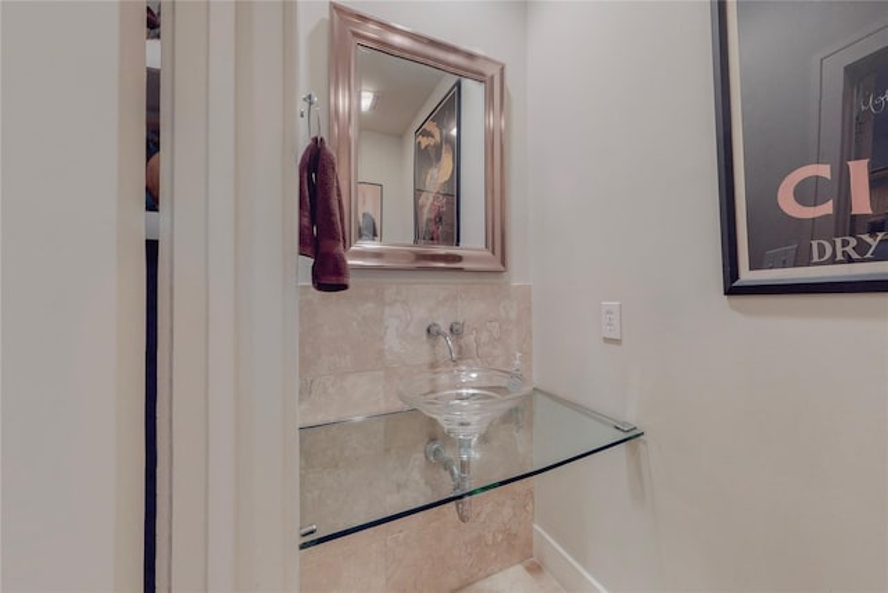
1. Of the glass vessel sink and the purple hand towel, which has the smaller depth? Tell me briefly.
The purple hand towel is nearer the lens.
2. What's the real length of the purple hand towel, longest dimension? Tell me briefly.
Roughly 38.1 centimeters.
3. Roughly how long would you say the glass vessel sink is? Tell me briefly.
Maybe 40.5 centimeters.
